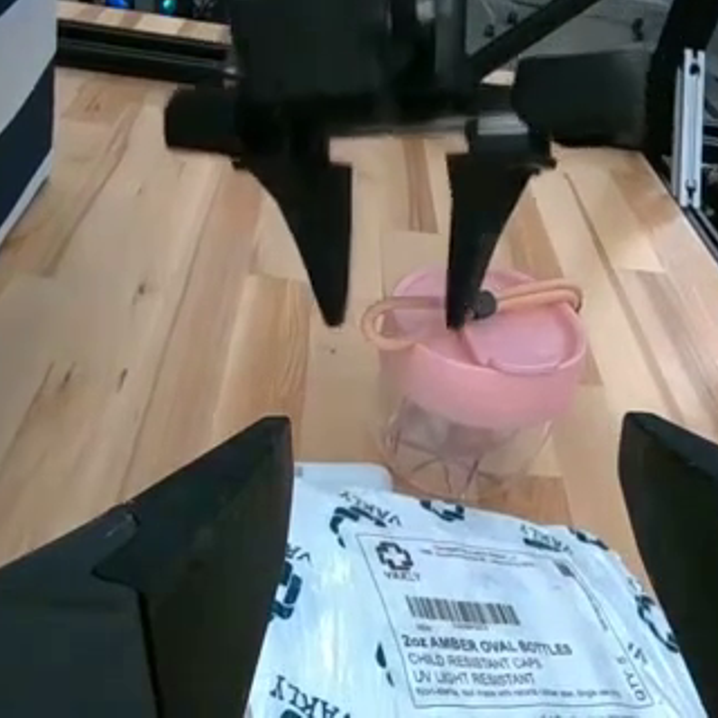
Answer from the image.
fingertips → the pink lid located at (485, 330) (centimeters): 21
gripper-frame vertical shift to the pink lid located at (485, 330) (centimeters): 6 down
